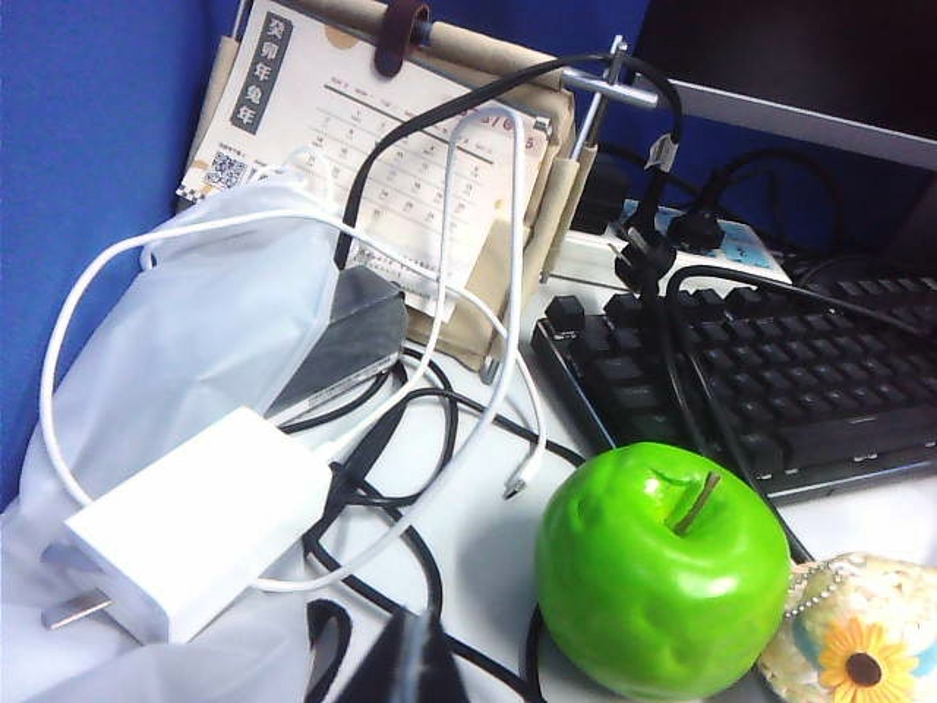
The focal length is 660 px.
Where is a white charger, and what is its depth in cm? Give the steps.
Location: (192, 544)
Edge pixels: (159, 459), (245, 588)
Size in the image = √((245 − 159)² + (588 − 459)²) = 155 px
Actual size ≈ 4.9 cm
Depth = focal length × actual size / size in the image = 660 × 4.9 / 155 = 20.9 cm
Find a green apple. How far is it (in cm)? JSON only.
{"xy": [659, 588], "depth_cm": 19.3}
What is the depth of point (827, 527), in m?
0.320
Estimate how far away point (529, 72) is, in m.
0.306
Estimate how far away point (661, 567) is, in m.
0.195
